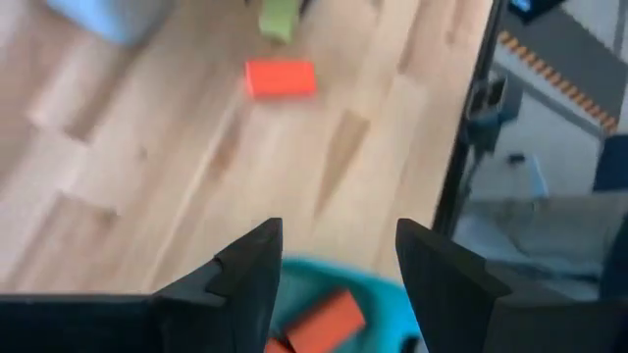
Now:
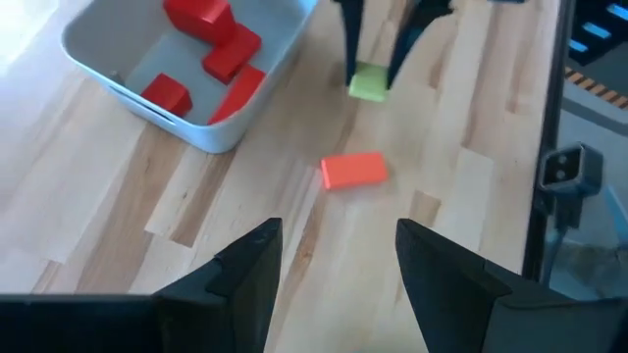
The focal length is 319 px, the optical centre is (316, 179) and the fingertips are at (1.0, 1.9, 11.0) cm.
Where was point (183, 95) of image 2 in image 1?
out of view
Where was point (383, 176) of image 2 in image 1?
[312, 89]
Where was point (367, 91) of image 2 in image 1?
out of view
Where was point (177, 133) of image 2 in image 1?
[66, 12]
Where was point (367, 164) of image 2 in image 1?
[295, 71]
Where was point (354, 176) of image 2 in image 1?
[281, 86]
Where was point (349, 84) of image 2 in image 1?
out of view
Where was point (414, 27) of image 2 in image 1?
out of view
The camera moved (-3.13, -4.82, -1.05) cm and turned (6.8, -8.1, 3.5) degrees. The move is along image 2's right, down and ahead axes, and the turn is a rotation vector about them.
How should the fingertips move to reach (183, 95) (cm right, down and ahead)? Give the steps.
Same point in image 1: out of view, so can't triangulate
Depth by eye ≈ 28.1 cm
Right of the camera = (x - centre x) * depth / focal length = (183 - 316) * 28.1 / 319 = -11.7 cm
Down from the camera = (y - centre y) * depth / focal length = (95 - 179) * 28.1 / 319 = -7.4 cm
From the fingertips = (right, down, depth) - fingertips = (-11.7, -7.4, 28.1) - (1.0, 1.9, 11.0) = (-12.7, -9.3, 17.1) cm
Would closing now pinch that exact spot? no
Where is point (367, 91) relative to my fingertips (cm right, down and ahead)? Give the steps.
Same point in image 1: out of view, so can't triangulate
Depth by eye ≈ 27.4 cm
Right of the camera = (x - centre x) * depth / focal length = (367 - 316) * 27.4 / 319 = 4.4 cm
Down from the camera = (y - centre y) * depth / focal length = (91 - 179) * 27.4 / 319 = -7.6 cm
From the fingertips = (right, down, depth) - fingertips = (4.4, -7.6, 27.4) - (1.0, 1.9, 11.0) = (3.4, -9.5, 16.4) cm
Would closing now pinch that exact spot? no
